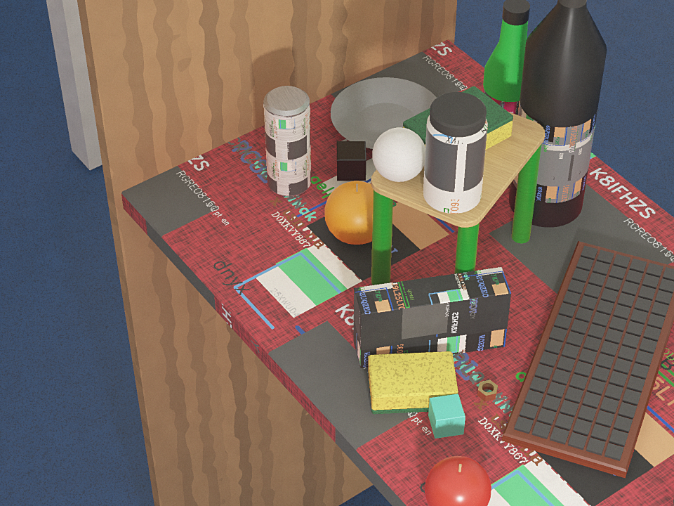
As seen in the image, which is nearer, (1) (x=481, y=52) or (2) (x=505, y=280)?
(2) (x=505, y=280)

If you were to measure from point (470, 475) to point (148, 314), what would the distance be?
0.67m

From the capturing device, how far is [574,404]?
157.0cm

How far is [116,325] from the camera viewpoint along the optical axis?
9.541ft

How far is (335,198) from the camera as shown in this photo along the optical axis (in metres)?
1.72

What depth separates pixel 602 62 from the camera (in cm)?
162.8

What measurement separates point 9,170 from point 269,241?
159.2 centimetres

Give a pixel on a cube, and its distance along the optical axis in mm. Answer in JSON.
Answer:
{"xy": [351, 161], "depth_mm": 1810}

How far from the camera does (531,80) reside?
1645 millimetres

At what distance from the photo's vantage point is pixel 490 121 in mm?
1619

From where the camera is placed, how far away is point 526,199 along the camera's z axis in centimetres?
170.9

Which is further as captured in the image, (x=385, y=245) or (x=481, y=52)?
(x=481, y=52)

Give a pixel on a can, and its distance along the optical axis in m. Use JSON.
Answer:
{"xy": [288, 140], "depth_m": 1.747}

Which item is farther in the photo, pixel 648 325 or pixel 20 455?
pixel 20 455

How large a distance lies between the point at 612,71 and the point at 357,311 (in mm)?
2012

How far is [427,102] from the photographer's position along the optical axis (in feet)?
6.28

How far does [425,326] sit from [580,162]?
0.933 ft

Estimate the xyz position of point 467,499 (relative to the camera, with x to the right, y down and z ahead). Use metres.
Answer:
(0.125, 0.236, 1.447)

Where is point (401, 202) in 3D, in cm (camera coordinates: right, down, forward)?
(6.8, -5.3, 158.3)
